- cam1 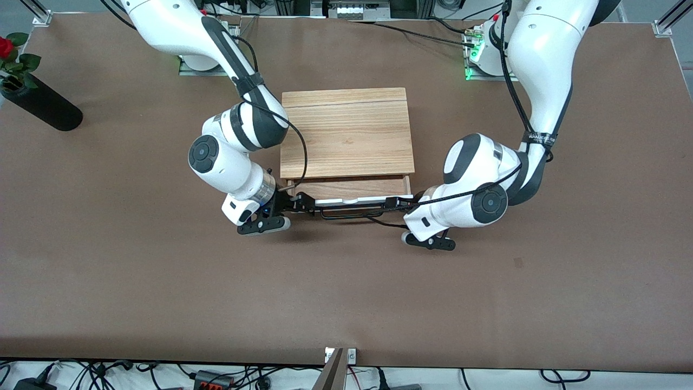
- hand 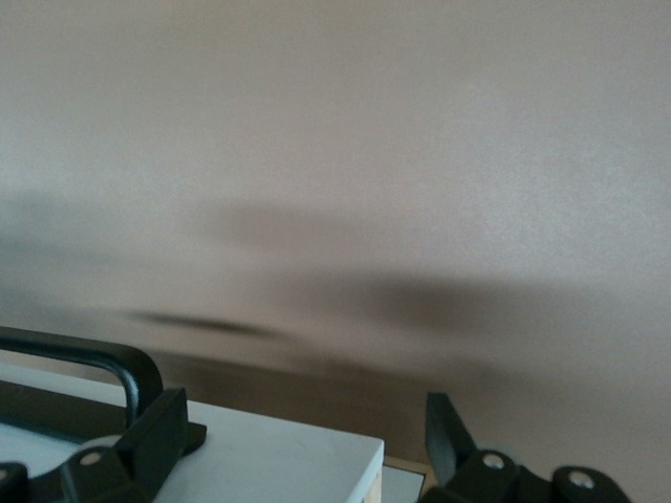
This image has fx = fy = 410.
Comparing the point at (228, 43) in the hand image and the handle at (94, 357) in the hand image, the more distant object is the point at (228, 43) in the hand image.
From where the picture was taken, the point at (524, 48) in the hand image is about 9.6 inches away.
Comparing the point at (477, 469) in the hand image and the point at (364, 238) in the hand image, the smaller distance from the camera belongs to the point at (477, 469) in the hand image.
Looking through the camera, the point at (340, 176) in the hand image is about 11.3 inches away.
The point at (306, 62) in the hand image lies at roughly 11.5 inches from the camera.
